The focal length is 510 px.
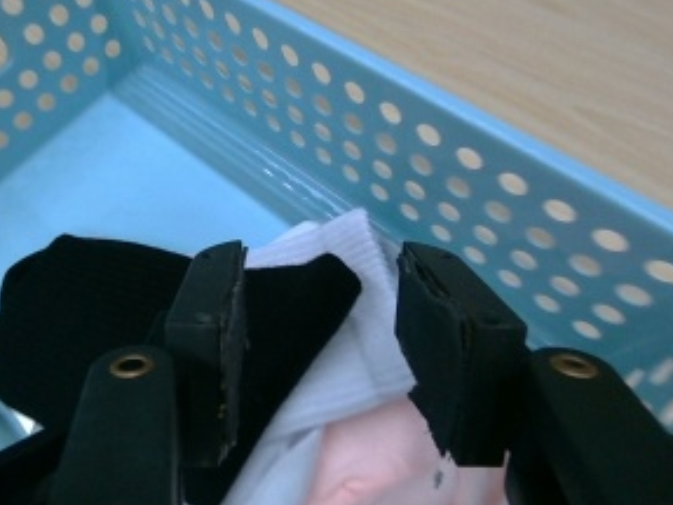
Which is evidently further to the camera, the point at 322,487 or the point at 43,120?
the point at 43,120

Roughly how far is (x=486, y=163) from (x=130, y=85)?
203mm

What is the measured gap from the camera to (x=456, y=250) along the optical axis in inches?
8.06

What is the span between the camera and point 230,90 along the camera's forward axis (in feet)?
0.766

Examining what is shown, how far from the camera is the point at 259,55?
19.7cm

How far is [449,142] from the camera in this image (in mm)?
164

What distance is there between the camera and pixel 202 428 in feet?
0.245

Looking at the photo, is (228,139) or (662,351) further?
(228,139)

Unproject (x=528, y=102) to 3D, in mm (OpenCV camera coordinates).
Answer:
(93, -73, 260)

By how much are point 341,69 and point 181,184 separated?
0.109 m

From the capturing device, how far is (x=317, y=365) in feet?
0.585

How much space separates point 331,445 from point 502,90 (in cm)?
19.0

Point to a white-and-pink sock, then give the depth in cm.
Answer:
[345,381], 17.6 cm

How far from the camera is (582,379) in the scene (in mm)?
70

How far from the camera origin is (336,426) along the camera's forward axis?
0.597 ft

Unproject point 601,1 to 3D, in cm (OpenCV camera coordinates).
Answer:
(14.0, -13.4, 28.7)

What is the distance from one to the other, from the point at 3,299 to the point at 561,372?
8.02 inches

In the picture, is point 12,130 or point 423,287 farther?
point 12,130
